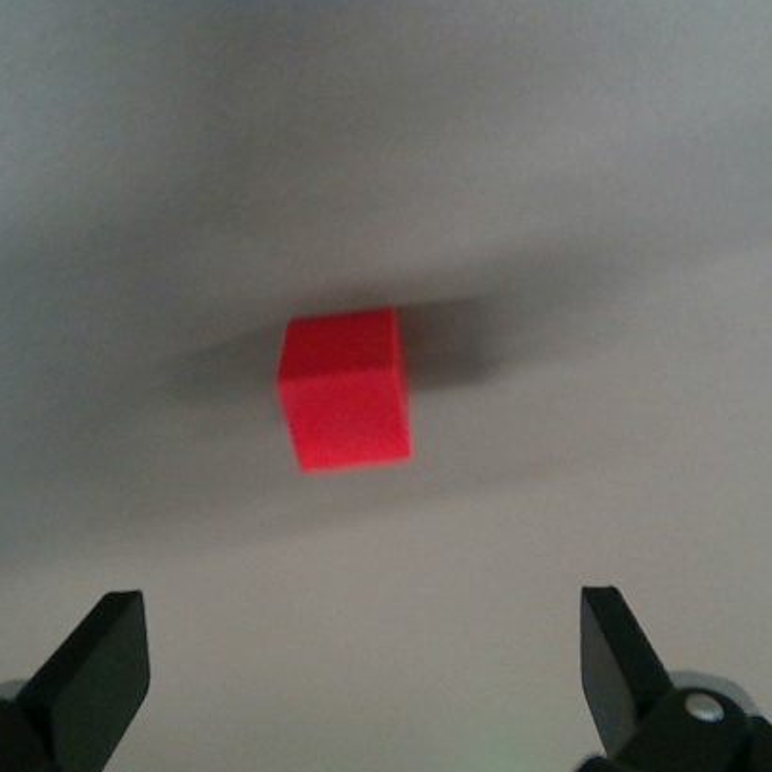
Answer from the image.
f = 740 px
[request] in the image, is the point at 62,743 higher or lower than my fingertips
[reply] lower
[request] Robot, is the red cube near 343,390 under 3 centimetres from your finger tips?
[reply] nope
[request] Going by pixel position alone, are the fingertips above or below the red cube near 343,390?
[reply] below
